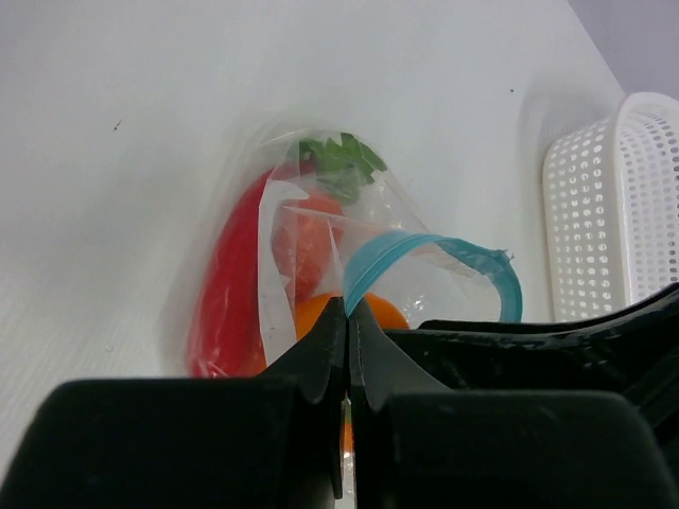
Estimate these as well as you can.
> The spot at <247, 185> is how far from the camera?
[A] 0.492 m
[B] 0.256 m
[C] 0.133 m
B
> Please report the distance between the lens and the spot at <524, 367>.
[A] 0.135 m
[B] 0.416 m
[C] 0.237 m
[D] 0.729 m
A
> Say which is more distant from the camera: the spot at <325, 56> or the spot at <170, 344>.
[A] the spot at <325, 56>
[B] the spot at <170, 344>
A
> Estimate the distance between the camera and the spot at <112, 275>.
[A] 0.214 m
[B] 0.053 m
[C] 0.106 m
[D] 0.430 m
A
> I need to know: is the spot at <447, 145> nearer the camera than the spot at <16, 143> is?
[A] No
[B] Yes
A
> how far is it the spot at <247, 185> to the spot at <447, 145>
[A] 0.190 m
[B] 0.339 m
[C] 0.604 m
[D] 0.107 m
A
